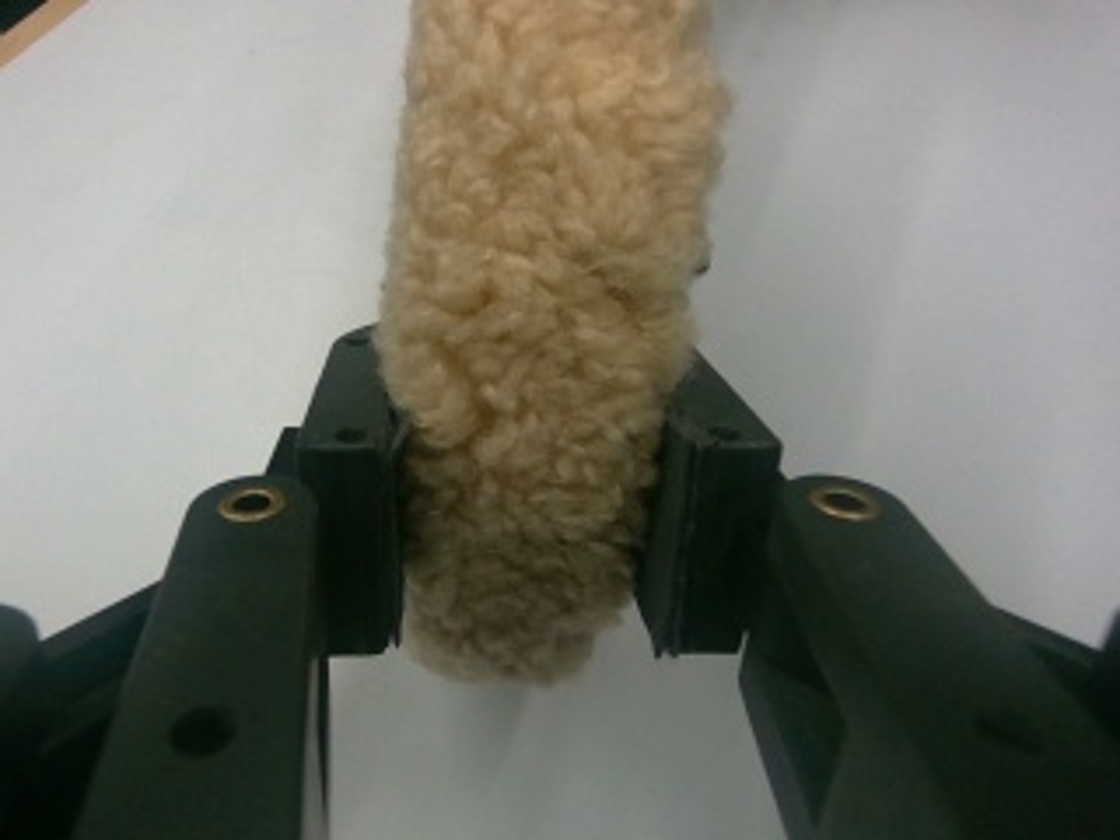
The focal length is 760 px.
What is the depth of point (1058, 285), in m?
0.18
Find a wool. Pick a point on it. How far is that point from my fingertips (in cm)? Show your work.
Where the fingertips would meet: at (492, 387), depth ≈ 10.8 cm
Wool: at (558, 148), depth ≈ 8.2 cm
Forward = object depth - fingertip depth = 8.2 - 10.8 = -2.6 cm
Right of the fingertips ≈ 0.6 cm
Down from the fingertips ≈ -2.5 cm
Total distance = √(forward² + right² + down²) = √((-2.6)² + 0.6² + (-2.5)²) = 3.7 cm
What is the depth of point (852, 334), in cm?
18.5
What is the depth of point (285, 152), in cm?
29.8
